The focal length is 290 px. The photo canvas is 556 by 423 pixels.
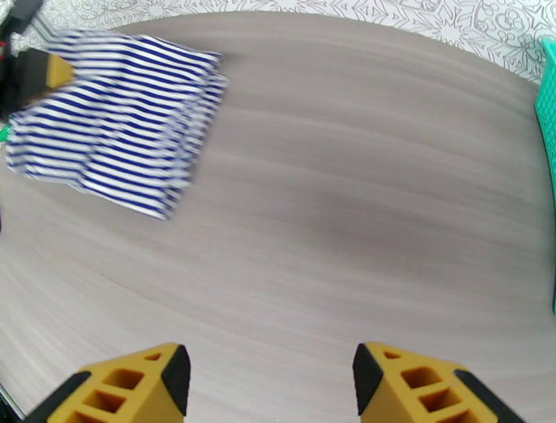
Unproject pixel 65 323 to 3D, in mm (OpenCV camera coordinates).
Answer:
(-242, 124, 246)

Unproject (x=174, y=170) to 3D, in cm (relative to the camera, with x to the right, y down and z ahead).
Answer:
(-10.0, -4.3, 27.3)

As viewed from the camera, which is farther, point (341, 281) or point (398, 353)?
point (341, 281)

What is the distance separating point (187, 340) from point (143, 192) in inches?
5.82

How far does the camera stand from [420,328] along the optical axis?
0.20 metres

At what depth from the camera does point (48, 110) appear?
7.62 inches

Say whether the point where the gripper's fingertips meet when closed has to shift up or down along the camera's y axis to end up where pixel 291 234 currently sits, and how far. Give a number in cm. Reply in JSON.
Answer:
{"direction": "up", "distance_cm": 3.3}

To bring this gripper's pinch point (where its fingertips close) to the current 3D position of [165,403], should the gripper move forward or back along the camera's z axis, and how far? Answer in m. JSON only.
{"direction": "back", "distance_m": 0.025}

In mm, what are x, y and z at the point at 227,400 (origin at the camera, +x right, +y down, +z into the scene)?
(-42, 157, 207)

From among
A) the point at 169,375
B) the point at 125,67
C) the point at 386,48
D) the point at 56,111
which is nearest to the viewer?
the point at 169,375

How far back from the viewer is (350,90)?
27.9 cm

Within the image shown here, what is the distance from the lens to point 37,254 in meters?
0.28

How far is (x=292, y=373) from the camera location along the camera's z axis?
209 mm

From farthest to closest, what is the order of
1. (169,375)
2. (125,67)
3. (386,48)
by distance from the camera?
(386,48)
(125,67)
(169,375)

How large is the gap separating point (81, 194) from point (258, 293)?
243 mm

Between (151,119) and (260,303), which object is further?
(151,119)

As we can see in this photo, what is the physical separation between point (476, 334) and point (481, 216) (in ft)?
0.36

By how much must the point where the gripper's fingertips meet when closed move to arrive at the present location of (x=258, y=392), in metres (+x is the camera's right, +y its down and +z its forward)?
(-0.018, 0.097, 0.117)

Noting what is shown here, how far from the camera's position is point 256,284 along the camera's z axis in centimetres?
23.5

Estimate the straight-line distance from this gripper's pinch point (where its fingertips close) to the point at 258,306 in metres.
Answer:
0.14

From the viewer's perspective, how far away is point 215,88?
30.0cm

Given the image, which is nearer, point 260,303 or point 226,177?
point 260,303

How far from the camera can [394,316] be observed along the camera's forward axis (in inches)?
8.32

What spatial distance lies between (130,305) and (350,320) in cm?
20.0

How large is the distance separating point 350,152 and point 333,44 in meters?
0.15

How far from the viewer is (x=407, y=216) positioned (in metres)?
0.23

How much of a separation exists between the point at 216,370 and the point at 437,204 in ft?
0.79
